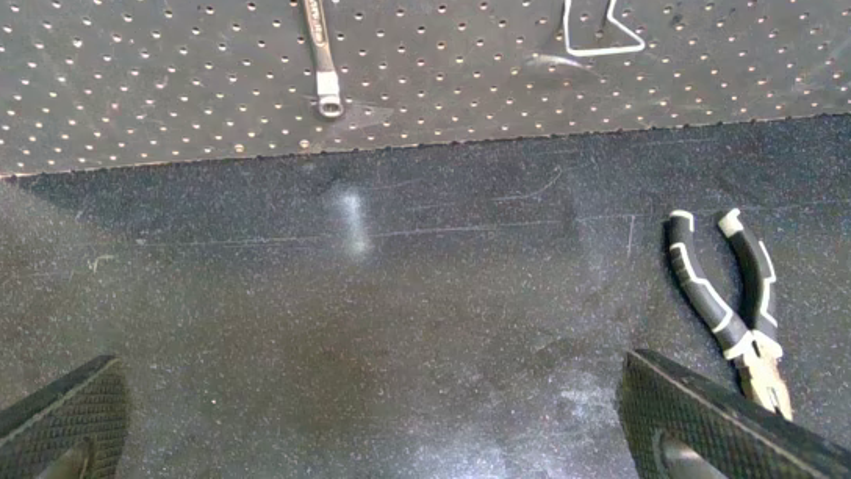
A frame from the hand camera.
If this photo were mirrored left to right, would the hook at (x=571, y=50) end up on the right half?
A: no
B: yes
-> A
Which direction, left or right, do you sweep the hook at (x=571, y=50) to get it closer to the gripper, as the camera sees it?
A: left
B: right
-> A
